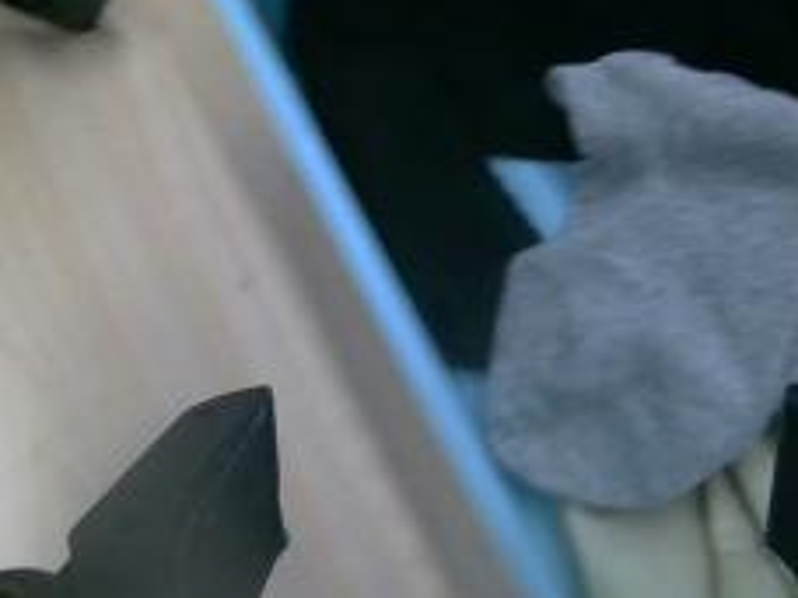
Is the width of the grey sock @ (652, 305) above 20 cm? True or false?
false
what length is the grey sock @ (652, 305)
around 11.2 cm
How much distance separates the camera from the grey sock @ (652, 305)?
around 20.2 cm
